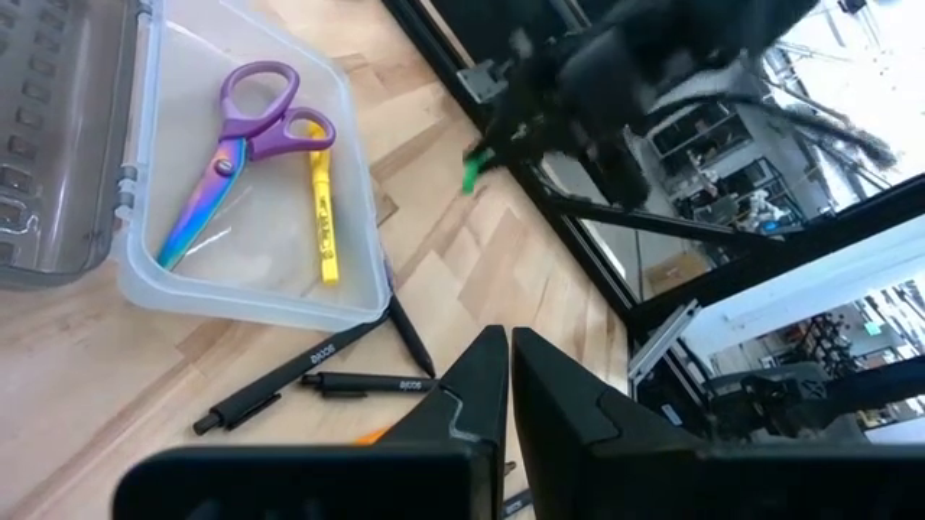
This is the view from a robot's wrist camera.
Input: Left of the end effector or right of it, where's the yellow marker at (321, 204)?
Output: Left.
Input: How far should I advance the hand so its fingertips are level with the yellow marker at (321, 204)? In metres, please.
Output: 0.22 meters.
